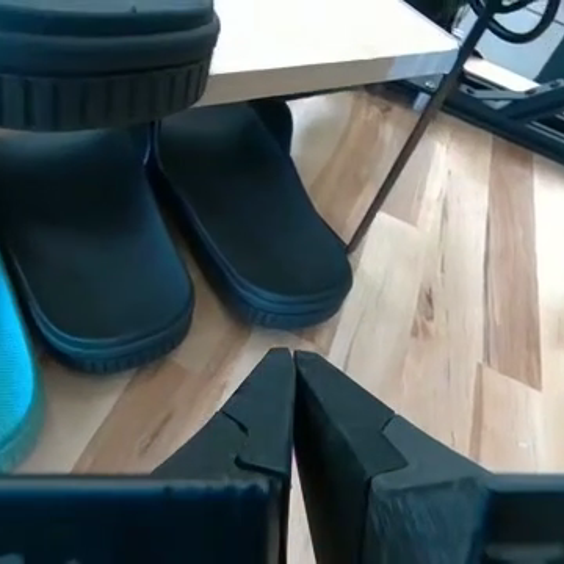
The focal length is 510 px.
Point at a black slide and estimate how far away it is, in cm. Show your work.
Pixel: (99, 273)
Endpoints: (9, 268), (162, 221)
Span in pixels = √((162 − 9)² + (268 − 221)²) = 160 px
Real span ≈ 7.8 cm
Distance = focal length × real span ÷ span in pixels = 510 × 7.8 ÷ 160 = 24.9 cm
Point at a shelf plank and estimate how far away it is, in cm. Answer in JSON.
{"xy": [301, 46], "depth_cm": 20.2}
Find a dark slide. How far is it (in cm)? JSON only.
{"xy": [267, 245], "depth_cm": 28.2}
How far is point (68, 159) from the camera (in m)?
0.284
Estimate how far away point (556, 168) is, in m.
0.496
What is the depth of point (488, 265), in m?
0.369
